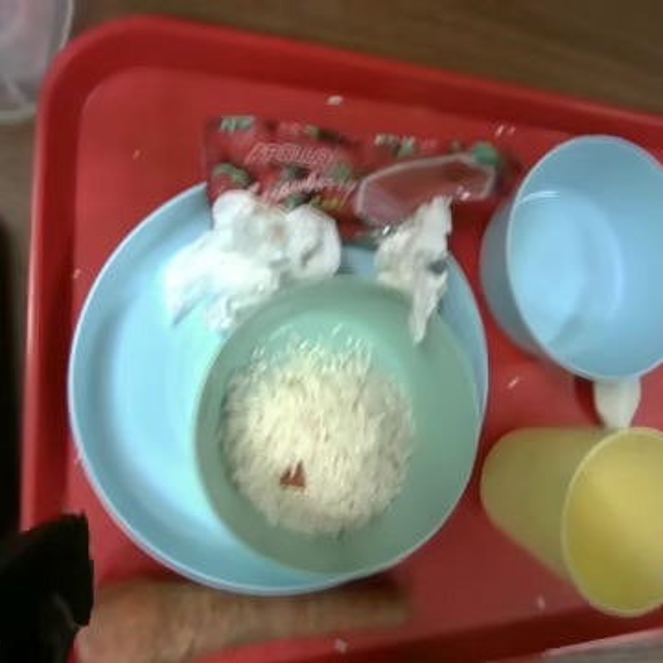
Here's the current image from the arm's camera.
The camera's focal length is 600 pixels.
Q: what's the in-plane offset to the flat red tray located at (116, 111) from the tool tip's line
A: 11.5 cm to the left, then 4.5 cm up.
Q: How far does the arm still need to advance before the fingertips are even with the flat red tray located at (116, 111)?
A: Approximately 20.2 cm.
